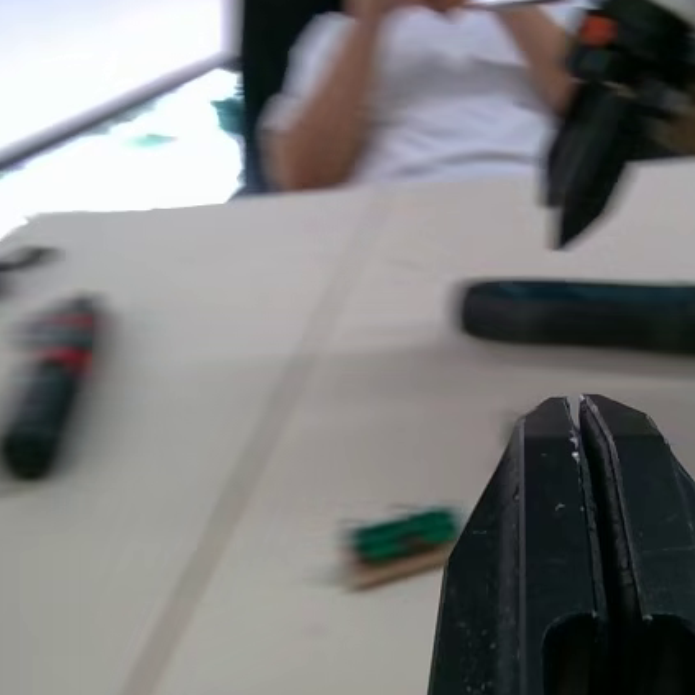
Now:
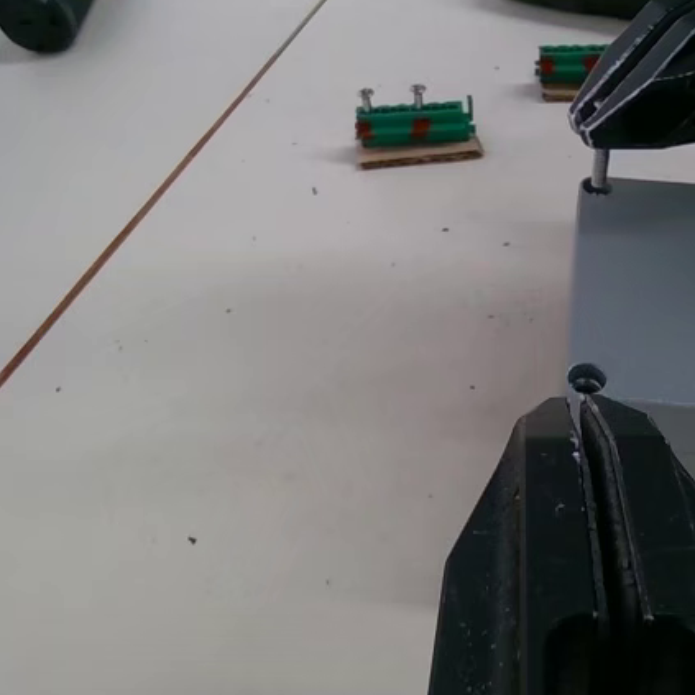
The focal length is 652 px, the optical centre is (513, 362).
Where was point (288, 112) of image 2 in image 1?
[278, 519]
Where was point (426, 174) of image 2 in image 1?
[424, 586]
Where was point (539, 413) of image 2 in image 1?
on the gripper
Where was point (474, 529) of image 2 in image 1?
on the gripper
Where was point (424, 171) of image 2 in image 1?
[422, 582]
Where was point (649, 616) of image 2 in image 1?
on the gripper
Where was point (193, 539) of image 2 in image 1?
out of view
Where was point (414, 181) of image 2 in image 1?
[414, 598]
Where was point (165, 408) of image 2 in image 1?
out of view
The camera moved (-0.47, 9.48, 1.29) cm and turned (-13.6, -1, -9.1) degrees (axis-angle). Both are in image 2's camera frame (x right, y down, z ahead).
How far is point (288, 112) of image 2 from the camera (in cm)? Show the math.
In image 1: (278, 519)
Lens distortion: small
With the camera's turn undone = (278, 519) rotated by (13.6, 1, 9.1) degrees = (286, 325)
Parallax in y = 325 - 112 = 213 px
Pixels from centre = 325 - 362 = -37 px
Depth = (focal length × move down - pixels from centre × move ahead) / parallax = (652 × 9.48 - (-37) × 1.29) / 213 = (6180.96 - (-47.73)) / 213 = 6228.69 / 213 = 29.2 cm
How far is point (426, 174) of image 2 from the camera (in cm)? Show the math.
In image 1: (424, 586)
Lens distortion: small
With the camera's turn undone = (424, 586) rotated by (13.6, 1, 9.1) degrees = (419, 409)
Parallax in y = 409 - 174 = 235 px
Pixels from centre = 409 - 362 = 47 px
Depth = (focal length × move down - pixels from centre × move ahead) / parallax = (652 × 9.48 - 47 × 1.29) / 235 = (6180.96 - 60.63) / 235 = 6120.33 / 235 = 26.0 cm
